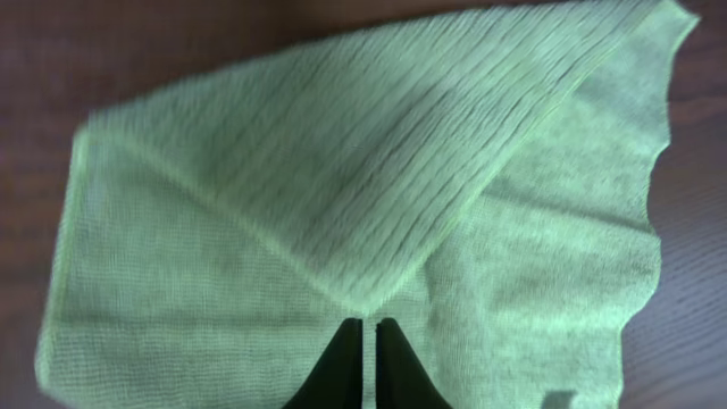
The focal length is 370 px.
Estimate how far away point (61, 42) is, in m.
0.146
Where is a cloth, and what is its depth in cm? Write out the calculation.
Position in the image: (394, 172)
Edges: (66, 203), (646, 204)
Apparent size = √((646 - 66)² + (204 - 203)²) = 580 px
True size ≈ 29.6 cm
Depth = focal length × true size / apparent size = 370 × 29.6 / 580 = 18.9 cm
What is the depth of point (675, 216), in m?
0.239
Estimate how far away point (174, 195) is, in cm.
15.4
